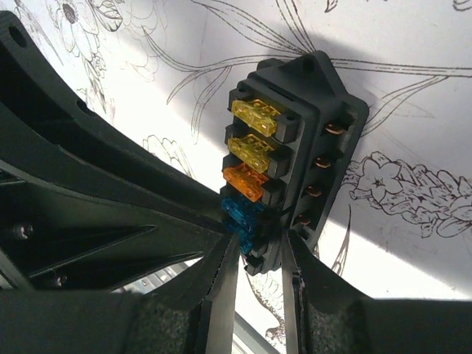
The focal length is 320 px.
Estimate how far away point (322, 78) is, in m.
0.118
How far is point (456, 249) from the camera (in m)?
0.117
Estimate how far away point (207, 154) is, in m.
0.205
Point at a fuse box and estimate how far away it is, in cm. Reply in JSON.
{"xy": [292, 134], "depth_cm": 11.1}
